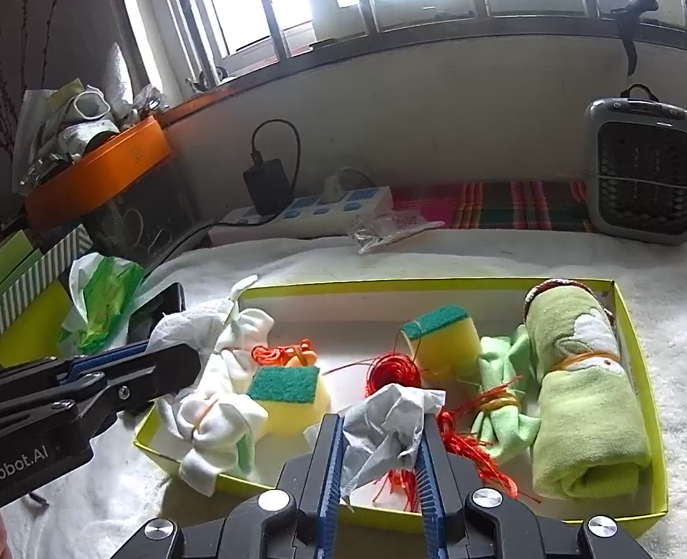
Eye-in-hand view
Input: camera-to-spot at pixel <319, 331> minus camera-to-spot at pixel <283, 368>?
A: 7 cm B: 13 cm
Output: A: 7 cm
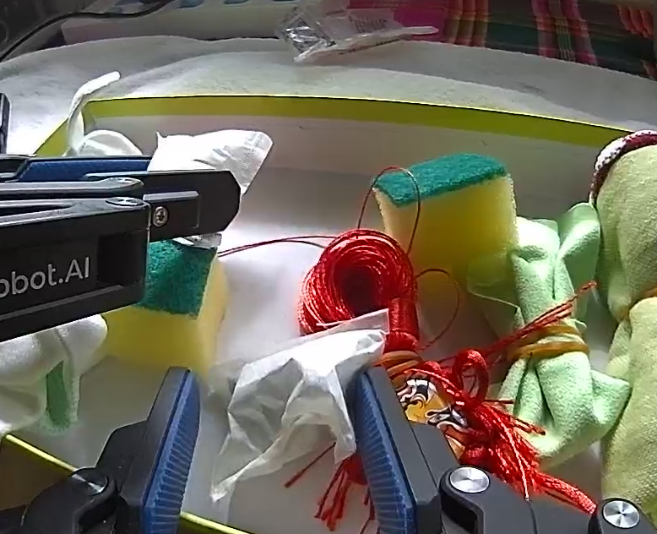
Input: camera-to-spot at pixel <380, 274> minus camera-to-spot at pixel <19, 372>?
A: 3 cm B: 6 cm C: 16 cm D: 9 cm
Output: A: 3 cm
